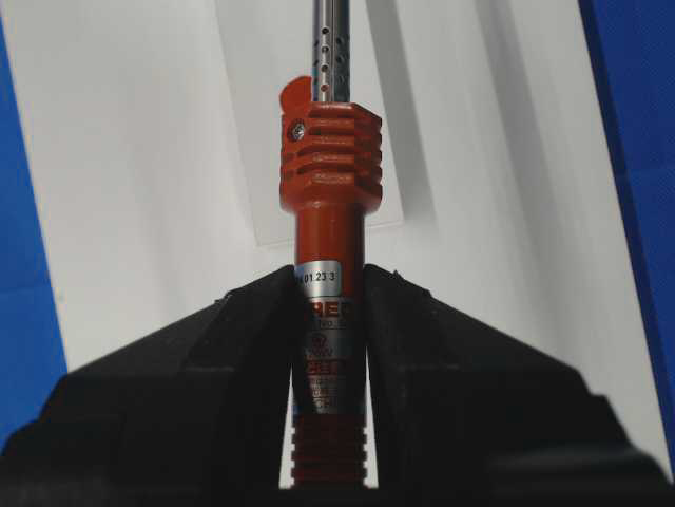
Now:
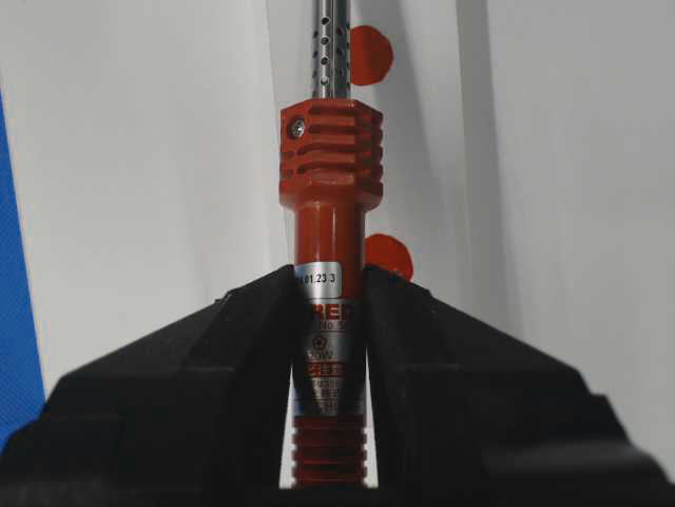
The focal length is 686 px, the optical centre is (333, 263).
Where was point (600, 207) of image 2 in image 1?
[490, 59]
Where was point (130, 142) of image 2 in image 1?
[111, 47]
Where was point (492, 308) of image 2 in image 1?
[411, 150]
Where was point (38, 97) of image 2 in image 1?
[37, 21]
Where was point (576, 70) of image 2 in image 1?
out of view
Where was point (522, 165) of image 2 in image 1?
[423, 32]
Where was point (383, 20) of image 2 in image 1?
out of view
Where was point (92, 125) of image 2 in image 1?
[80, 38]
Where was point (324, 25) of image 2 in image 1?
moved
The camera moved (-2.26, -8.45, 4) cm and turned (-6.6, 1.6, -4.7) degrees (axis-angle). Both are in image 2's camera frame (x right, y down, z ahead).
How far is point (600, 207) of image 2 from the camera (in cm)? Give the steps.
Same point in image 1: (490, 59)
Lens distortion: small
With the camera's turn undone = (490, 59) rotated by (6.6, -1.6, 4.7) degrees = (496, -15)
Parallax in y = -15 − 207 = -222 px
Pixels from centre = -15 − 263 = -278 px
Depth = (focal length × move down − pixels from centre × move ahead) / parallax = (686 × (-8.45) − (-278) × 4) / (-222) = (-5796.7 − (-1112)) / (-222) = -4684.7 / (-222) = 21.1 cm
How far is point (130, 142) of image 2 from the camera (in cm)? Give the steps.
Same point in image 1: (111, 47)
Lens distortion: small
With the camera's turn undone = (111, 47) rotated by (6.6, -1.6, 4.7) degrees = (102, -66)
Parallax in y = -66 − 142 = -208 px
Pixels from centre = -66 − 263 = -329 px
Depth = (focal length × move down − pixels from centre × move ahead) / parallax = (686 × (-8.45) − (-329) × 4) / (-208) = (-5796.7 − (-1316)) / (-208) = -4480.7 / (-208) = 21.5 cm
